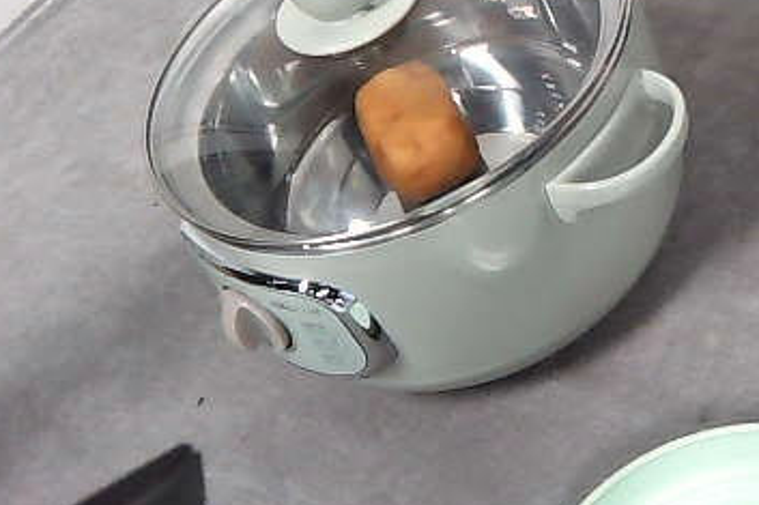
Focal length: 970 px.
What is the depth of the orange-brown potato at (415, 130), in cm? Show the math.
Physical size ≈ 4.9 cm
Edge pixels: (370, 153), (459, 108)
Apparent size = √((459 - 370)² + (153 - 108)²) = 100 px
Depth = focal length × physical size / apparent size = 970 × 4.9 / 100 = 47.5 cm
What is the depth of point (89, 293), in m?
0.622
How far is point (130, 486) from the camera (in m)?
0.110
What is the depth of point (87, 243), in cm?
65.4
